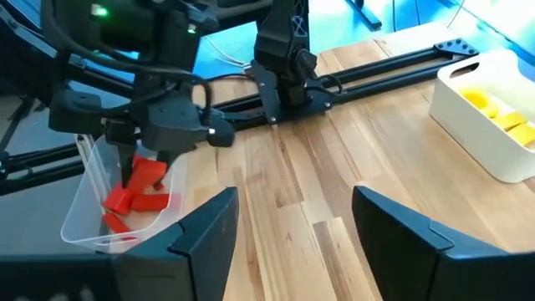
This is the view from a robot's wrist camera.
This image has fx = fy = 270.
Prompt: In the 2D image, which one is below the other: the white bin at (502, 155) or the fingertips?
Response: the fingertips

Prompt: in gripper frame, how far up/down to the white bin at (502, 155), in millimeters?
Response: 81 down

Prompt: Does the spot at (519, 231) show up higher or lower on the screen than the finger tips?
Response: lower

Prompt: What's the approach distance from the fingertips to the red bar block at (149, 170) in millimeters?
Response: 205

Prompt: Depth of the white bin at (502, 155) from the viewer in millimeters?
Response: 370

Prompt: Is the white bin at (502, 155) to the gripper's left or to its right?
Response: right

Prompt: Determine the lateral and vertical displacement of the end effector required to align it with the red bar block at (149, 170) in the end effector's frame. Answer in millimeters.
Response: 163 left / 83 down

